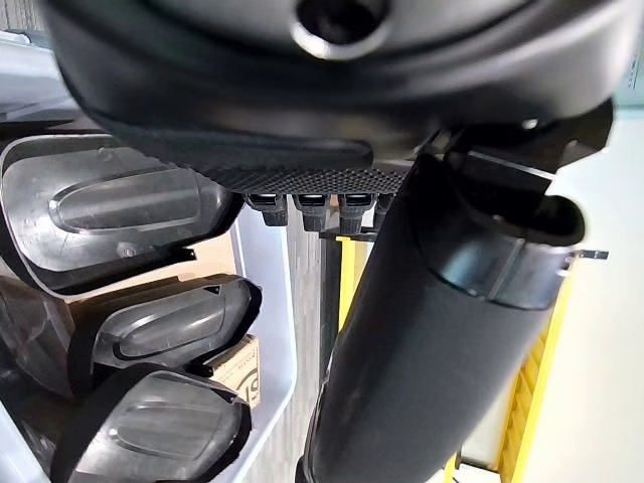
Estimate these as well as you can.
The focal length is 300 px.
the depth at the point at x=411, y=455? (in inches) ~3.1 inches
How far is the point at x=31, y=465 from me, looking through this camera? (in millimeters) ~215 millimeters
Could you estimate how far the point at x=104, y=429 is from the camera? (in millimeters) ~292 millimeters
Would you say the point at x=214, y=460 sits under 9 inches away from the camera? No
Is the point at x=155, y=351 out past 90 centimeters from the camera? No
